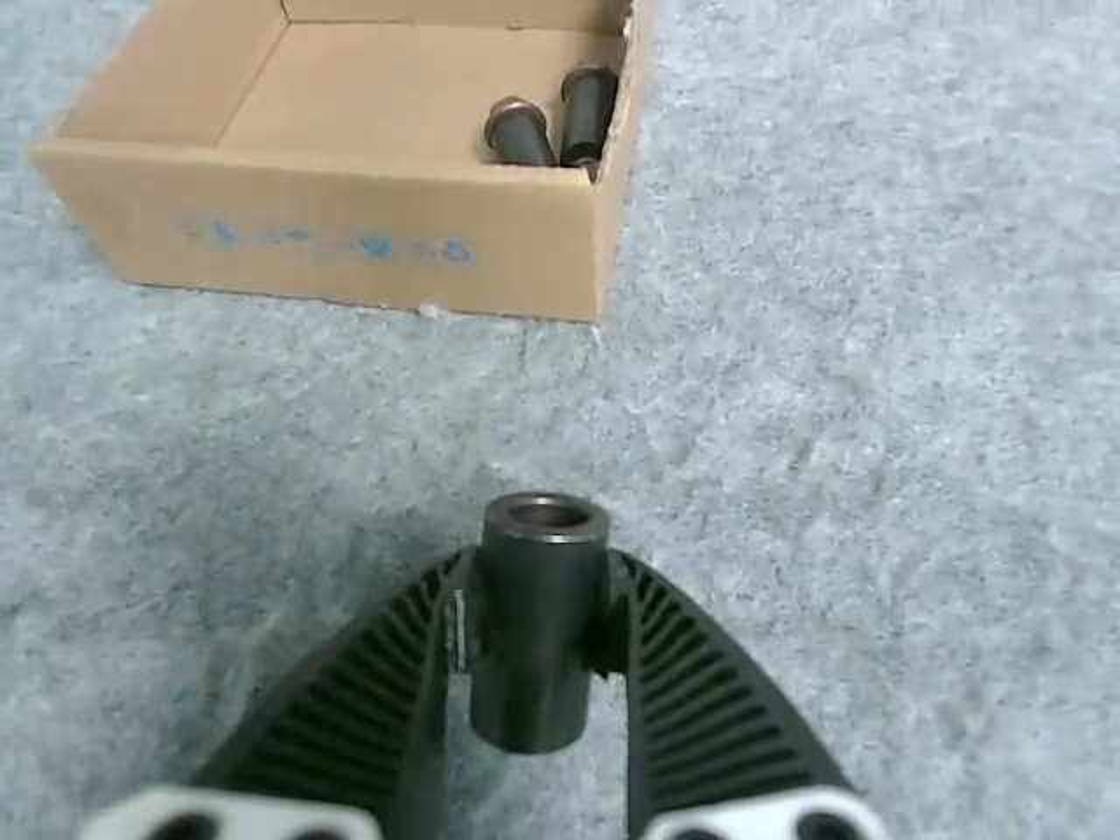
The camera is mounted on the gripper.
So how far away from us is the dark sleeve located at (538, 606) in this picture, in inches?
It's about 4.7 inches away.
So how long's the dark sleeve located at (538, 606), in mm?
Roughly 41 millimeters.
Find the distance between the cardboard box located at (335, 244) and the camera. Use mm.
It's 215 millimeters away.
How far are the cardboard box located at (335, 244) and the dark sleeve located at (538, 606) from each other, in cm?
Estimated: 13.7 centimeters.
